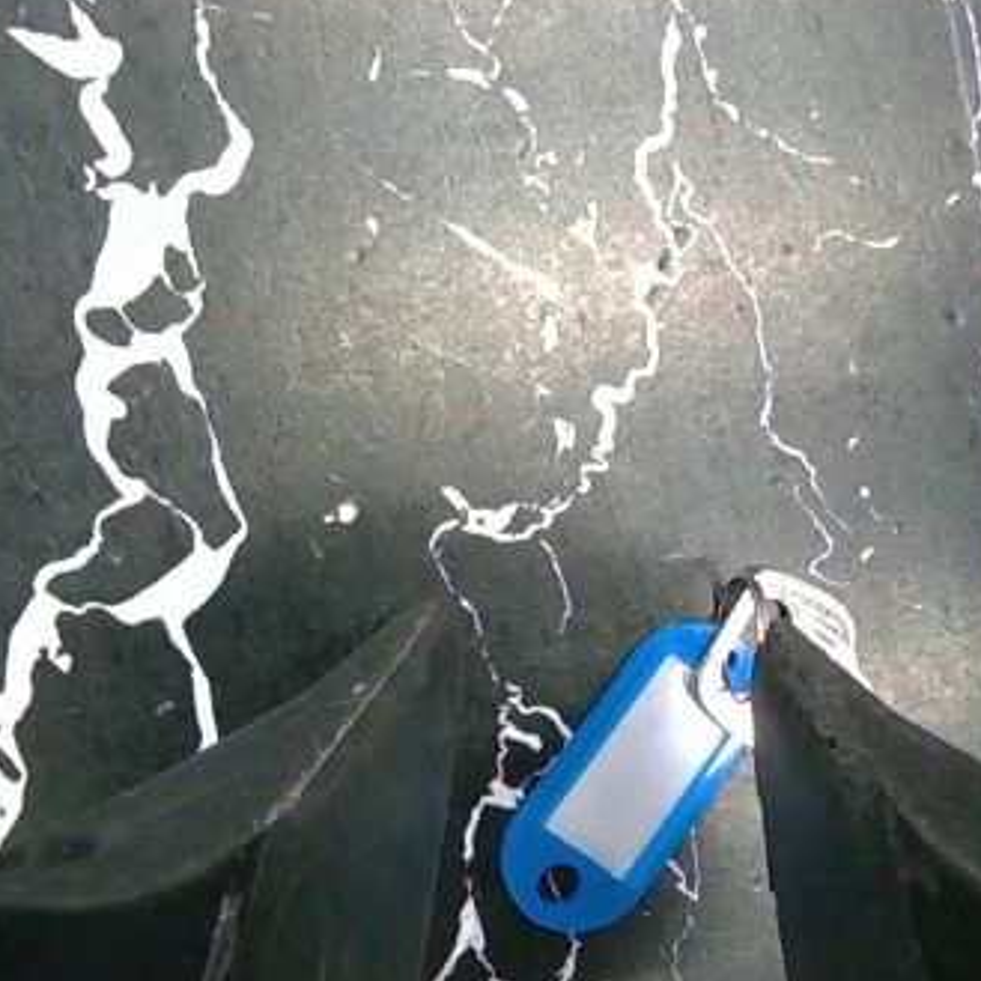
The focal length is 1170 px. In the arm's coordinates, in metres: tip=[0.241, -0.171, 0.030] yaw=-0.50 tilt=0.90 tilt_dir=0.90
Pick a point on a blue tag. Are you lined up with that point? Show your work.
Blue tag: pixel (645, 767)
Going straight down, the gripper lands at: (576, 629)
Error right in the image ≈ 0.009 m
Error up in the image ≈ -0.019 m
Image right, in the arm's axes = (cos(yaw), sin(yaw)) = (cos(-0.50), sin(-0.50)) = (0.878, -0.479)
Image up, in the arm's axes = (-sin(yaw), cos(yaw)) = (0.479, 0.878)
Move = error right × image right + error up × image up = 0.009 × (0.878, -0.479) + (-0.019) × (0.479, 0.878) = (-0.001, -0.021) m
New position = tip + move = (0.241, -0.171) + (-0.001, -0.021) = (0.240, -0.192) m
Distance to move = √((-0.001)² + (-0.021)²) = 0.021 m
Lined up (within 0.02 m)? 0.021 ≥ 0.02, so no
